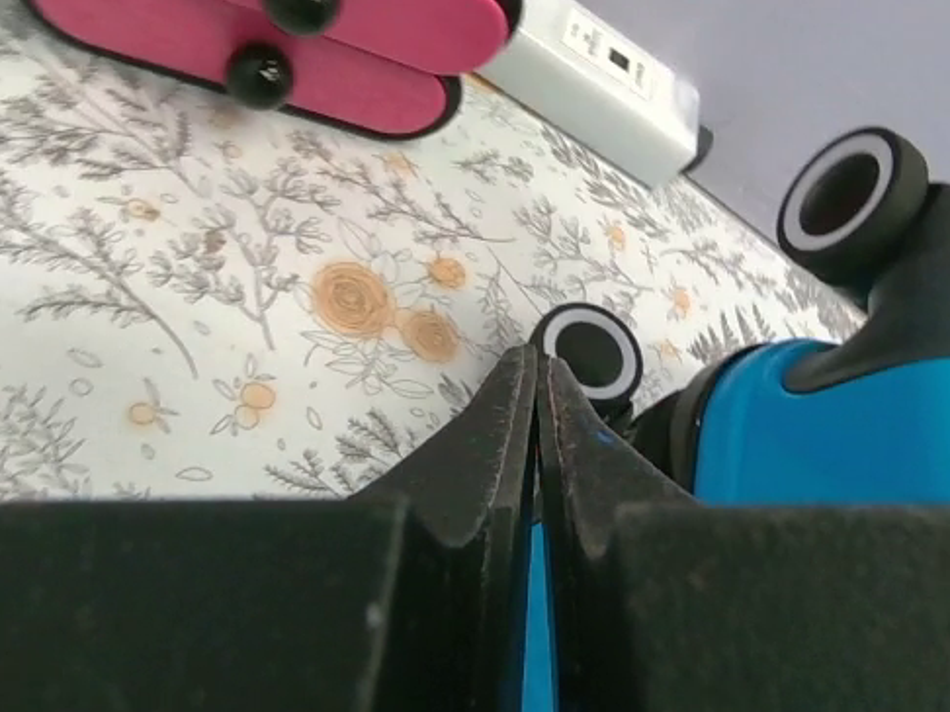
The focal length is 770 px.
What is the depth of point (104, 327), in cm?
28.5
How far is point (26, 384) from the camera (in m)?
0.262
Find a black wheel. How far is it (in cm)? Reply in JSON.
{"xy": [853, 204], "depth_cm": 24.7}
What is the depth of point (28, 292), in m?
0.277
